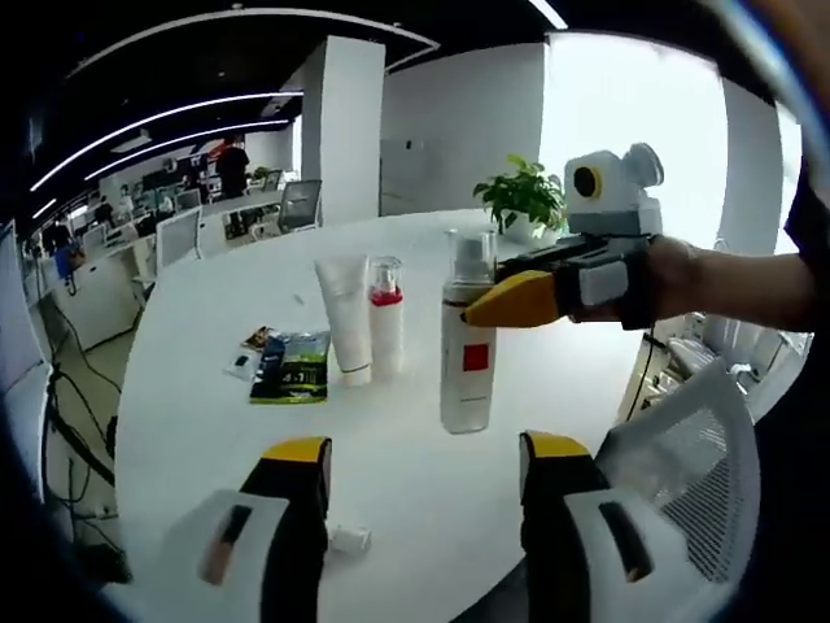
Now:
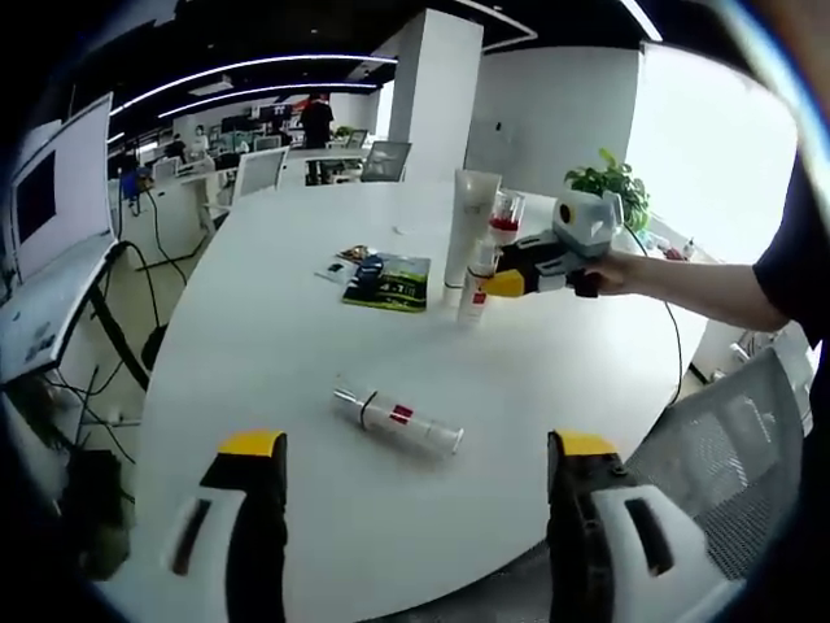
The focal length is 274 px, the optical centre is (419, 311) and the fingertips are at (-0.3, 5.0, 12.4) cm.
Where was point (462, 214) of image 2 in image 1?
[334, 304]
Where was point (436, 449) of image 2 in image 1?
[349, 547]
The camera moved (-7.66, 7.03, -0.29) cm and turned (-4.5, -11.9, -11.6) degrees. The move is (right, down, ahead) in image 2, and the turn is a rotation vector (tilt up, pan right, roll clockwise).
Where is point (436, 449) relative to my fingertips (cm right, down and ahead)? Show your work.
In image 1: (349, 547)
Lens distortion: too large to triangulate
Estimated depth ≈ 20.0 cm
Right of the camera ≈ 1.3 cm
Down from the camera ≈ 11.1 cm
From the fingertips = (right, down, depth) − fingertips = (1.3, 11.1, 20.0) − (-0.3, 5.0, 12.4) = (1.6, 6.1, 7.6) cm
Between the fingers? no
